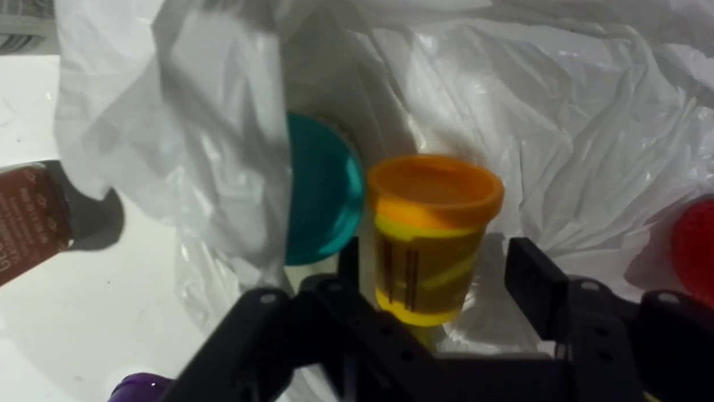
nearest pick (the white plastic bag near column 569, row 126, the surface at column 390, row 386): the surface at column 390, row 386
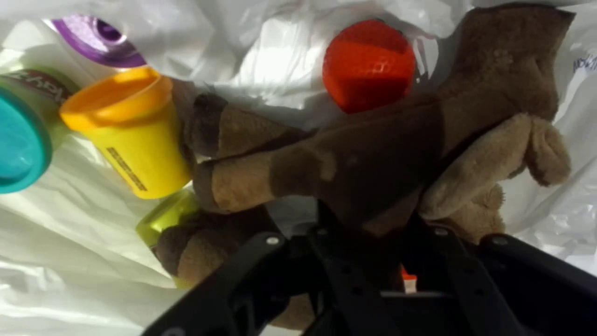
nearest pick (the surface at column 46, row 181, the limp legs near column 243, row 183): the limp legs near column 243, row 183
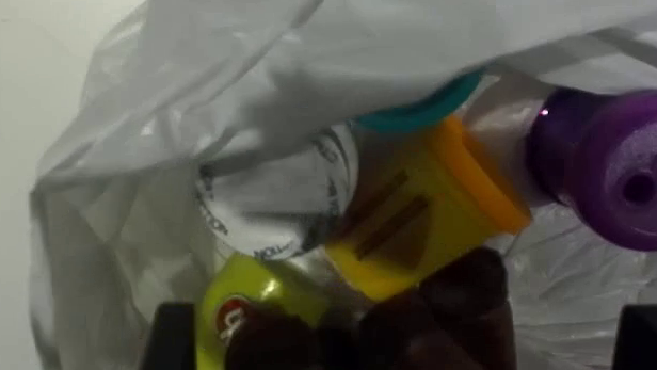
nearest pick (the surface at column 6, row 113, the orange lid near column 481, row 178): the orange lid near column 481, row 178
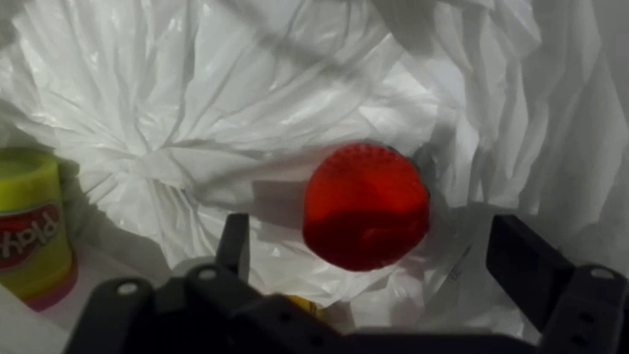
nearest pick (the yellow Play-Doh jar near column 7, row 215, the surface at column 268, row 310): the surface at column 268, row 310
